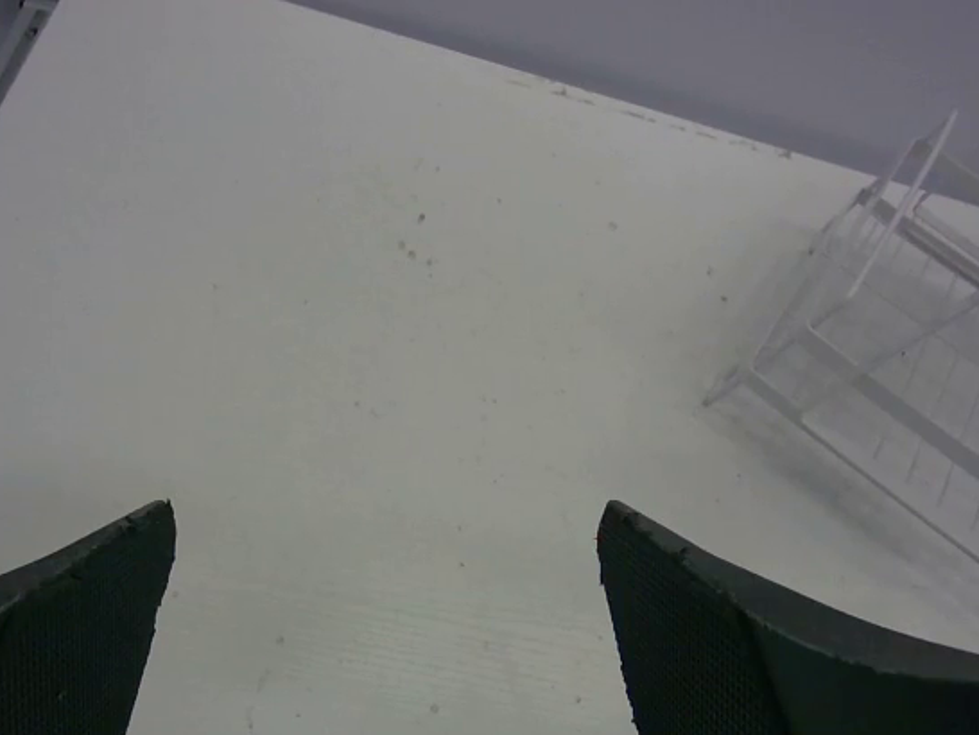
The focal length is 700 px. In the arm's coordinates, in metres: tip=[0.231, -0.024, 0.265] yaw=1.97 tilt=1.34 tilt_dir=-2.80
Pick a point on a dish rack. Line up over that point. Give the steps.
Dish rack: at (881, 389)
Where the gripper would land: (292, 704)
Gap right in the picture ≈ 0.327 m
Gap up in the picture ≈ 0.168 m
Picture right, in the arm's axes = (cos(yaw), sin(yaw)) = (cos(1.97), sin(1.97)) = (-0.389, 0.921)
Picture up, in the arm's axes = (-sin(yaw), cos(yaw)) = (-0.921, -0.389)
Move = gap right × picture right + gap up × picture up = 0.327 × (-0.389, 0.921) + 0.168 × (-0.921, -0.389) = (-0.282, 0.236) m
New position = tip + move = (0.231, -0.024) + (-0.282, 0.236) = (-0.051, 0.212) m
Length of the move = √((-0.282)² + 0.236²) = 0.368 m
Already lined up (within 0.02 m)? 0.368 ≥ 0.02, so no
